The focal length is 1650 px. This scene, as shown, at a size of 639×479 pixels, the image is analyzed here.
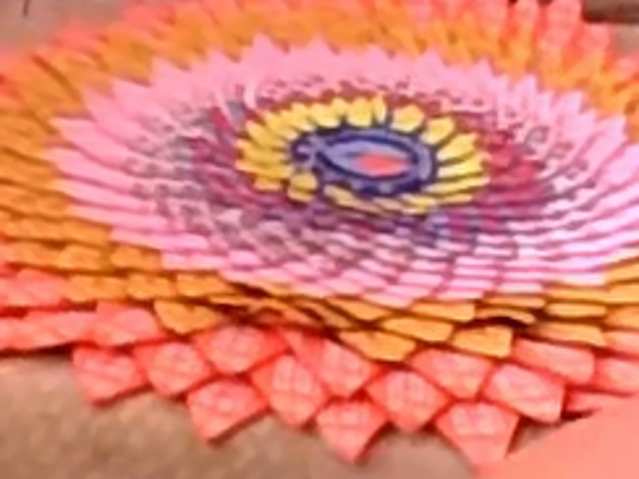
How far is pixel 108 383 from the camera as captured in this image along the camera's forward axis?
0.591m

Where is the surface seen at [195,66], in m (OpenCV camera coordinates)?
(-0.065, -0.090, 0.869)

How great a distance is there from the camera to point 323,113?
0.816 meters

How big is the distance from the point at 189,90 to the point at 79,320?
0.251 meters

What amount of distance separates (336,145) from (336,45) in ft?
0.473

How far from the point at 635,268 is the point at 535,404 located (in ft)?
0.419

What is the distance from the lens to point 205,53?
2.911 ft

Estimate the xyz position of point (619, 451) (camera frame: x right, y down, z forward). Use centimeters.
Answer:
(5.8, 4.1, 31.8)

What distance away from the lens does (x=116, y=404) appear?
58.1 centimetres

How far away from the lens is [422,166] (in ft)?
2.522

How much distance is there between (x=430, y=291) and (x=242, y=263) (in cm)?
7.9

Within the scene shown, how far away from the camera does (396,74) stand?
87.2 centimetres

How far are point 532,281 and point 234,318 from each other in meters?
0.131

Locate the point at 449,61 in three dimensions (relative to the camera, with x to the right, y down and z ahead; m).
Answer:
(0.070, -0.096, 0.899)

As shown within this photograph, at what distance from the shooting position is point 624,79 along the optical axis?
879 mm

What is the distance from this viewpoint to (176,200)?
28.58 inches

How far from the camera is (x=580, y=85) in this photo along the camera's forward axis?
0.870 m
